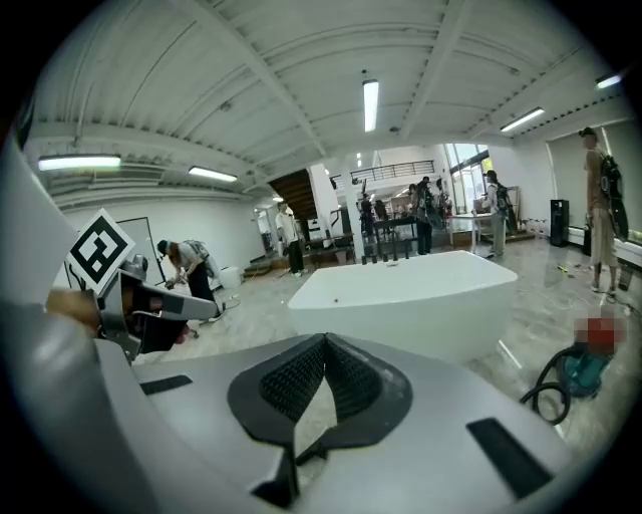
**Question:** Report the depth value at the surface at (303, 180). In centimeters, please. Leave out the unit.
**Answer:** 423.9

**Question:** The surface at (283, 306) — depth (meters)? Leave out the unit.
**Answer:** 2.216

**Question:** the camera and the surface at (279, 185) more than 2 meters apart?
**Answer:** yep

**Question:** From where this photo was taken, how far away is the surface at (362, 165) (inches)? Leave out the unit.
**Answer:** 157.3

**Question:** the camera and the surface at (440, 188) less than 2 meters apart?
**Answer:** nope

